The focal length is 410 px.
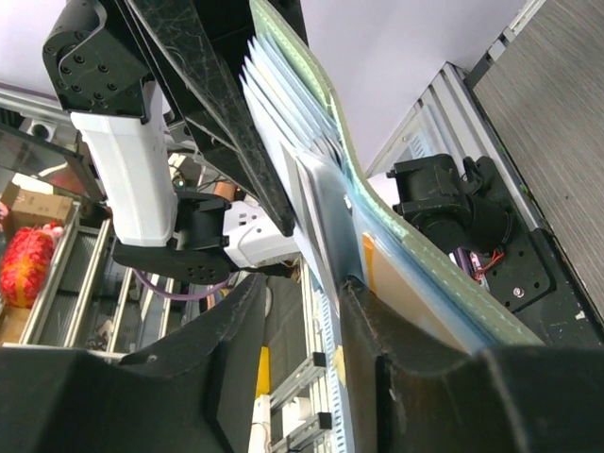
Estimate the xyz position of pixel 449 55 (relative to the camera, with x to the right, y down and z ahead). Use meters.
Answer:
(0.234, -0.270, 0.640)

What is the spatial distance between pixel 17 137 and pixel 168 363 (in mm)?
614

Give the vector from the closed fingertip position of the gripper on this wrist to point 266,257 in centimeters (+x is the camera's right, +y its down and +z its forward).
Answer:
(-3.8, 1.4, 30.6)

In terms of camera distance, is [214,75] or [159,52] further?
[159,52]

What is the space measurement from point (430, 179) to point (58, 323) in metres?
3.979

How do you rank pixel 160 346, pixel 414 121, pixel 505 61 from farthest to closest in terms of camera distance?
pixel 414 121, pixel 505 61, pixel 160 346

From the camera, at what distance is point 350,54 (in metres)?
0.632

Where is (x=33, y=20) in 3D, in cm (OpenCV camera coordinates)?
(-36.3, -27.9, 55.6)

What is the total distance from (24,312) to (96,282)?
603 mm

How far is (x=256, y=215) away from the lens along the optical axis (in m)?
0.456

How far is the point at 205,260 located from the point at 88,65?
233 mm

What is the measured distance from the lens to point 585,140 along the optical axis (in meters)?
0.405

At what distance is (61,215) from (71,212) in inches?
3.54

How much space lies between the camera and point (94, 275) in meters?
3.782

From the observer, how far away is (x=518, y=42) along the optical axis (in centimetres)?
51.9

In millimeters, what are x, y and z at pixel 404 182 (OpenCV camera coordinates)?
(108, -46, 428)

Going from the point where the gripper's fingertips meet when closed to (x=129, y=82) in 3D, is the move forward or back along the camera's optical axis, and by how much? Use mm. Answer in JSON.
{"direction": "forward", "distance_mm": 126}

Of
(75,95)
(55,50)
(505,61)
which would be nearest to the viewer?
(55,50)

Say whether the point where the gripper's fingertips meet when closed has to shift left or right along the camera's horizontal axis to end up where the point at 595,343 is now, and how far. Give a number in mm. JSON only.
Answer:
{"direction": "right", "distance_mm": 260}

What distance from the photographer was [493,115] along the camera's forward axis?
53.3 cm

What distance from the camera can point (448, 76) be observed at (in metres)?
0.639

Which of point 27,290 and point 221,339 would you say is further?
point 27,290

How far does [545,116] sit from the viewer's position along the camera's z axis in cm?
45.6

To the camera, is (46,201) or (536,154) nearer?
(536,154)

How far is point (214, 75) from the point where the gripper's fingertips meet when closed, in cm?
8.2

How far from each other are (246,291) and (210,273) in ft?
1.159

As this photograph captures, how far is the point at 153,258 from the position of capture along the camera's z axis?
0.433m
